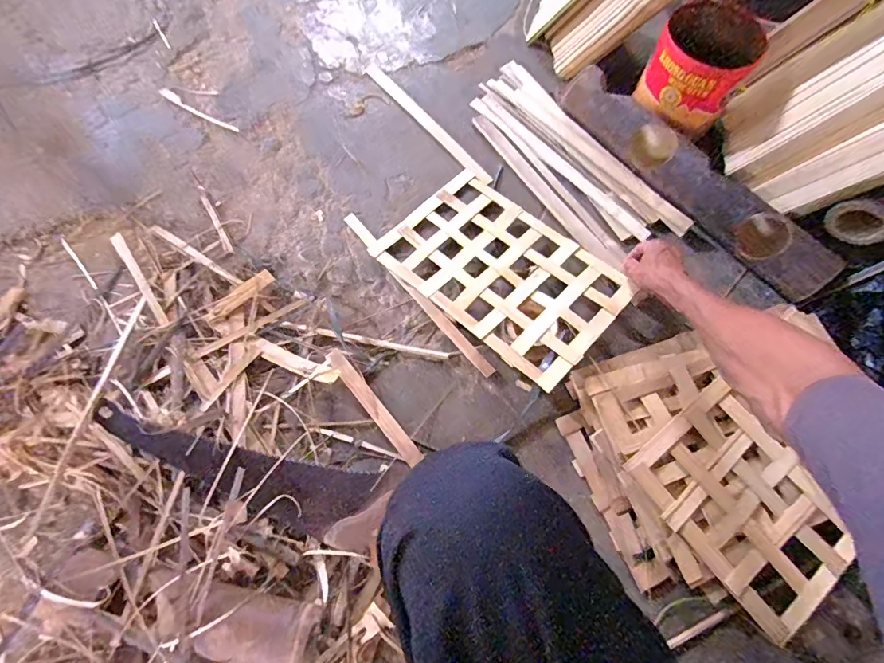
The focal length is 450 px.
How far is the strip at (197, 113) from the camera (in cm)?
81.2
